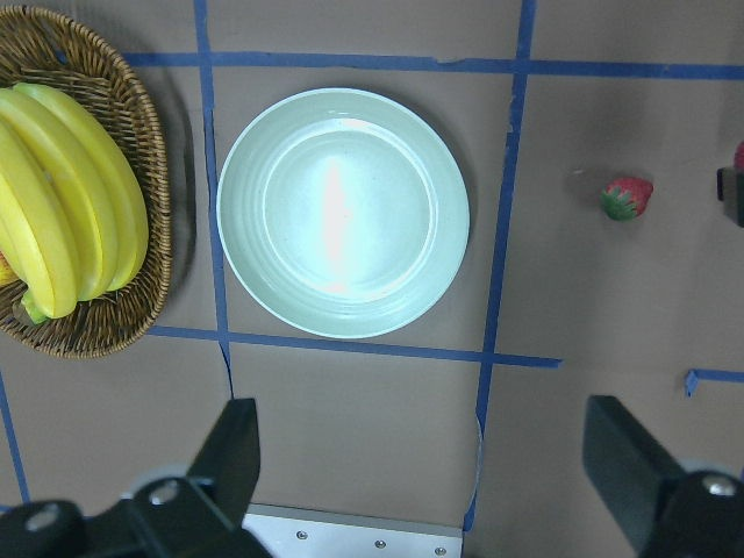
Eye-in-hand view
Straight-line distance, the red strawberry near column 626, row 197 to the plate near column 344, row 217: 21 cm.
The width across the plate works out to 20 cm.
